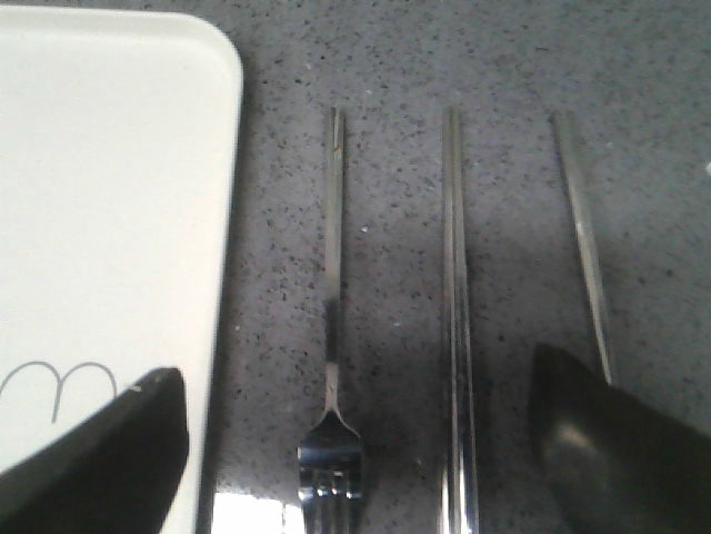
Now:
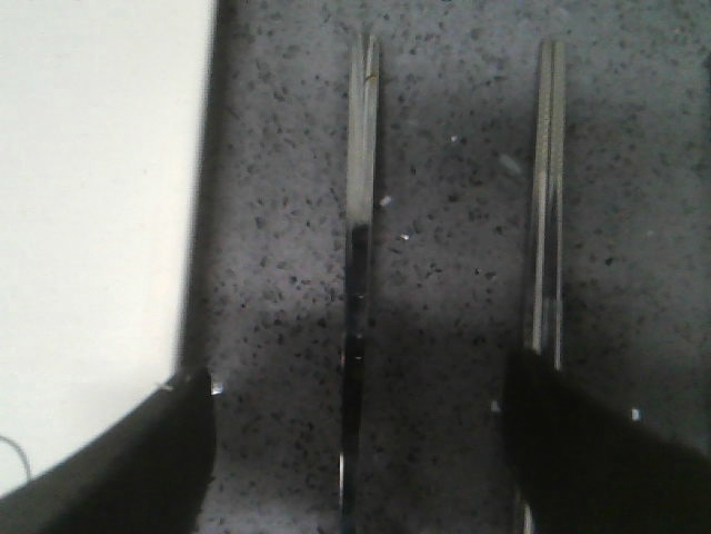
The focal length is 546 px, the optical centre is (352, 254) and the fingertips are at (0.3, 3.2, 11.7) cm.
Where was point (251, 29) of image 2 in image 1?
[264, 121]
